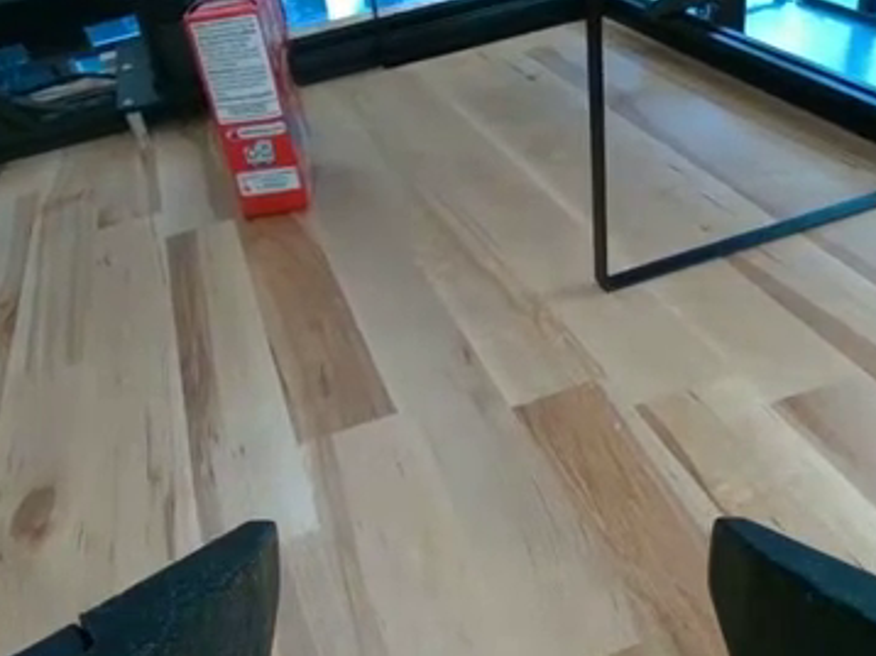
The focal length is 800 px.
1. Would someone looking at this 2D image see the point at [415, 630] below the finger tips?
Yes
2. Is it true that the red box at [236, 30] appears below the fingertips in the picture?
No
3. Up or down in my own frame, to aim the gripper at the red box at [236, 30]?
Up
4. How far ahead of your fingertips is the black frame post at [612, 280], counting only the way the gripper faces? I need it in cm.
29.0cm
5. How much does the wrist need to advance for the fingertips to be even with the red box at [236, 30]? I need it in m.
0.373m
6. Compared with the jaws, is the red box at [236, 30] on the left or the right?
Left
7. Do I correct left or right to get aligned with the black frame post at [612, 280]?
Right
